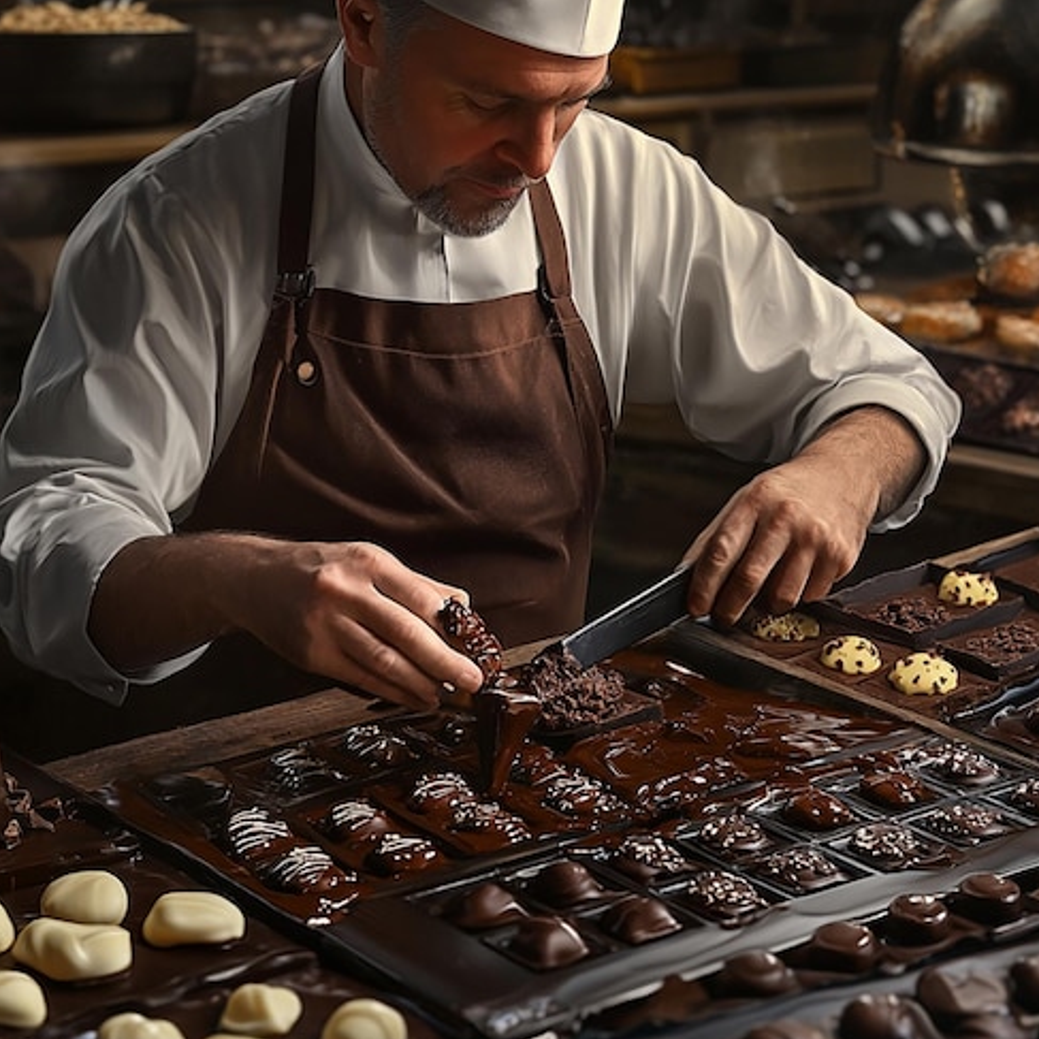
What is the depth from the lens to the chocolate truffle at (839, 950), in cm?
202.3
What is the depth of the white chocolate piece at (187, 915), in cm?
204.5
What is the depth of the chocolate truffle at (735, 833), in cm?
229.1
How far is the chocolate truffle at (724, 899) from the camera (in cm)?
215.4
